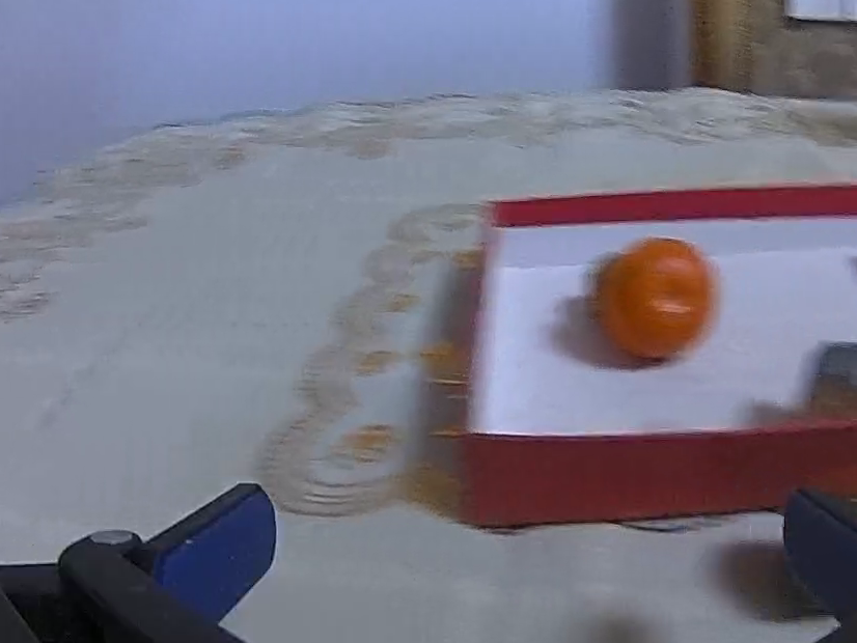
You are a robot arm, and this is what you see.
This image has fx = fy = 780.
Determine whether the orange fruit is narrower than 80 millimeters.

Yep.

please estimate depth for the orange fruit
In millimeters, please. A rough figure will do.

283 millimeters from the camera.

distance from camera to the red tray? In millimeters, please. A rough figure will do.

The camera is 204 millimeters from the red tray.

